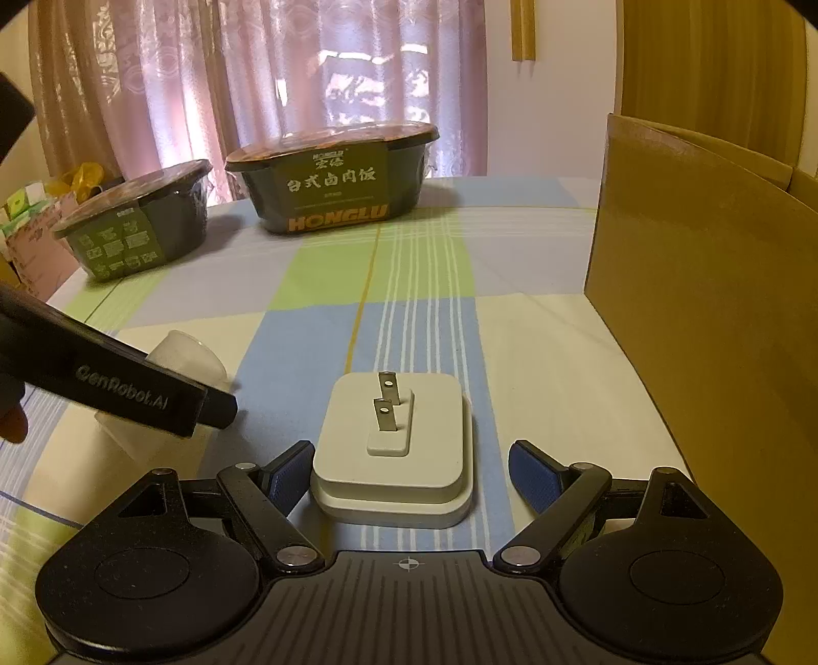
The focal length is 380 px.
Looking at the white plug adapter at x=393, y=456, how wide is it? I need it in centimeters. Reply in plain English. Width-wise, the white plug adapter at x=393, y=456 comes in at 5.5cm.
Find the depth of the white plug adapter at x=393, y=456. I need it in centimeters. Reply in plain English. The range from the camera to the white plug adapter at x=393, y=456 is 12.5cm.
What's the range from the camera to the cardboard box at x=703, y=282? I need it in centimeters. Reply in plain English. The depth of the cardboard box at x=703, y=282 is 12.4cm.
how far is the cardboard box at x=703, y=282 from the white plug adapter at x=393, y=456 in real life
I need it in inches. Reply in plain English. Measured point to point, the white plug adapter at x=393, y=456 and the cardboard box at x=703, y=282 are 5.7in apart.
